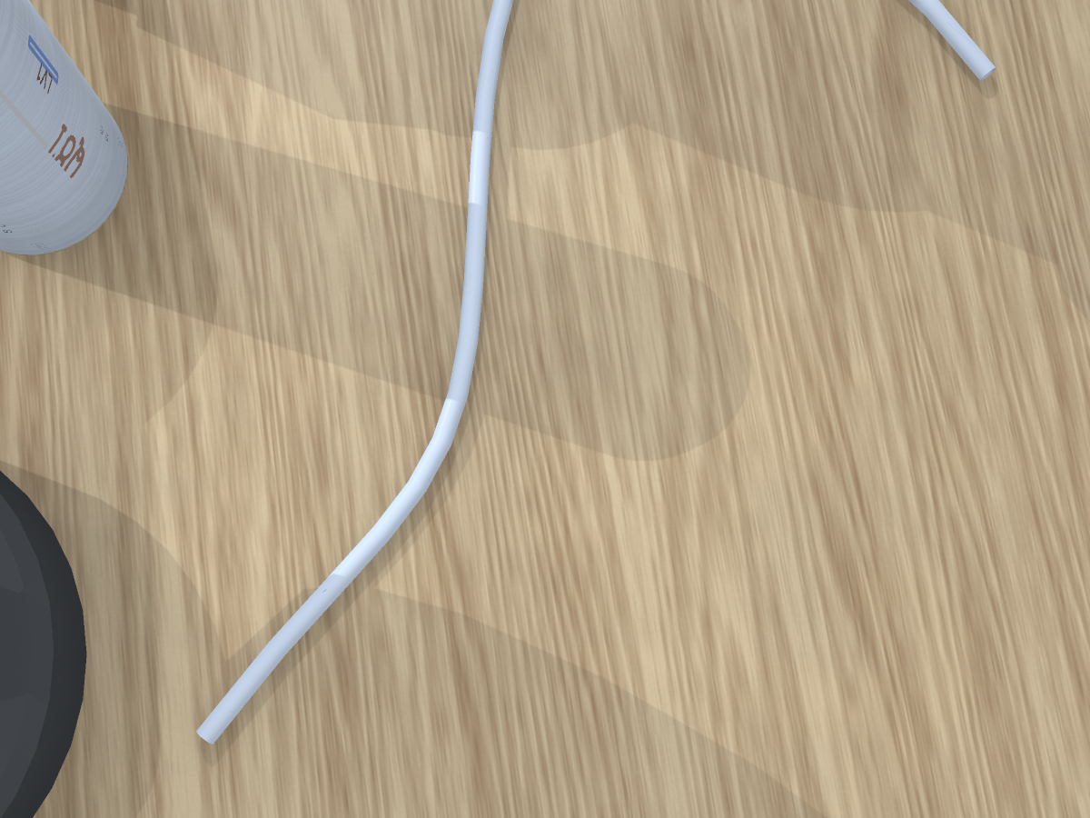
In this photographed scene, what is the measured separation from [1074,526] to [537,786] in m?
0.168

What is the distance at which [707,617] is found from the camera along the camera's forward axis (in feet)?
1.260

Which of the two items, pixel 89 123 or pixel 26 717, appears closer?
pixel 26 717

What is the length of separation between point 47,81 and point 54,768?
17.8 centimetres

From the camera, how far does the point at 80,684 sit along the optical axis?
37.0cm

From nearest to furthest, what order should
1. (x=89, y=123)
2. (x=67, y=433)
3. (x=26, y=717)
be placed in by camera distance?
(x=26, y=717) < (x=89, y=123) < (x=67, y=433)

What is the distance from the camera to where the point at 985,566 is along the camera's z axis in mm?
388

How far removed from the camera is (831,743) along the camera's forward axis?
378mm

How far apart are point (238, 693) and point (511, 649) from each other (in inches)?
2.95

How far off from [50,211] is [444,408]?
12.0cm

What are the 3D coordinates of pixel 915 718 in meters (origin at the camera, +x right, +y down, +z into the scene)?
(0.102, 0.085, 0.379)

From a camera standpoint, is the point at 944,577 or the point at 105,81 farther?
the point at 105,81

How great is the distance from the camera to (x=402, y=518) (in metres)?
0.384

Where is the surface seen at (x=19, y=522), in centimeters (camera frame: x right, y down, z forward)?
(-13.6, 2.9, 35.5)

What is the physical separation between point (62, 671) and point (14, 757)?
0.025 meters

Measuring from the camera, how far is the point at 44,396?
0.394 m

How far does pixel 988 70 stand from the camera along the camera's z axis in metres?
0.413

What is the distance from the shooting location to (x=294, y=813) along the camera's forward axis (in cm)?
37.2

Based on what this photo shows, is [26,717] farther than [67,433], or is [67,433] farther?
[67,433]

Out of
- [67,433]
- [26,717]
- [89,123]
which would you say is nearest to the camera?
[26,717]

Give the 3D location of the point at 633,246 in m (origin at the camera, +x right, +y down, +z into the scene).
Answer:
(0.026, -0.048, 0.406)

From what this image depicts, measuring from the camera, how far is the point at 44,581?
35.3cm

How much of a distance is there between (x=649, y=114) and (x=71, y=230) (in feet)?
0.562
